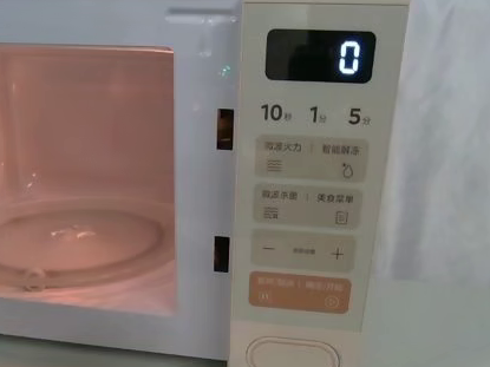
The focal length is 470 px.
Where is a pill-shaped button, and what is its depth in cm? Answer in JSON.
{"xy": [292, 360], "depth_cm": 29.0}
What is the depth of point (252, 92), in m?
0.24
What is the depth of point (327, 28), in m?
0.22
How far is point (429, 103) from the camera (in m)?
0.52
